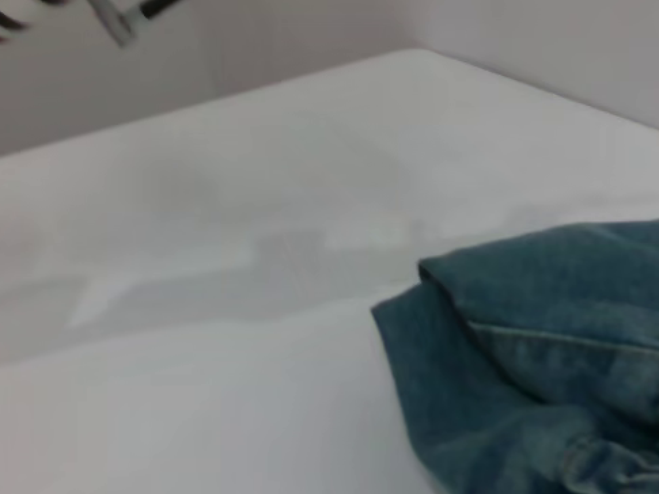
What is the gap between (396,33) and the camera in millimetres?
908

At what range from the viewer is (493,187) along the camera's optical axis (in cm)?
55.0

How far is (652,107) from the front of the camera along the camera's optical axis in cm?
58.8

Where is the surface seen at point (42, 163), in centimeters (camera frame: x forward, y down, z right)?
(75.1, -7.3, -25.2)

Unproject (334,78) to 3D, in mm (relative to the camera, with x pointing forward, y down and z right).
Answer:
(834, -169, 6)

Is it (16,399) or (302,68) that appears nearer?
(16,399)

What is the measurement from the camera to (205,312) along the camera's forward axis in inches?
18.57

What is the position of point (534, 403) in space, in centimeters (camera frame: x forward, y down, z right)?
(27.7, 5.4, 7.0)

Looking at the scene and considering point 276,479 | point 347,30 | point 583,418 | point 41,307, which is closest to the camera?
point 583,418

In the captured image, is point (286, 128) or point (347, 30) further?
point (347, 30)

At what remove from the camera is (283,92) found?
817 mm

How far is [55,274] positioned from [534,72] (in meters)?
0.42

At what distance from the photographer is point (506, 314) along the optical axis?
0.30m

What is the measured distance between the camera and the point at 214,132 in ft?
2.46

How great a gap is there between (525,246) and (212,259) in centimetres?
24.5

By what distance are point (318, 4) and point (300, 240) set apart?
589mm

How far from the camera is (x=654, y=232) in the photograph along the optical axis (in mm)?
358

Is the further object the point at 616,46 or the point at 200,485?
the point at 616,46

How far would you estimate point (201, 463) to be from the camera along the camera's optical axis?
0.36 m

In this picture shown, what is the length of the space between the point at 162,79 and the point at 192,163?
61.6 cm

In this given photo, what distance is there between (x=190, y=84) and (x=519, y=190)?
0.85 m

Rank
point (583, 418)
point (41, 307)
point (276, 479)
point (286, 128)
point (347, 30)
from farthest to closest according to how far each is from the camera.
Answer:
point (347, 30), point (286, 128), point (41, 307), point (276, 479), point (583, 418)

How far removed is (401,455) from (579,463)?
5.58 inches
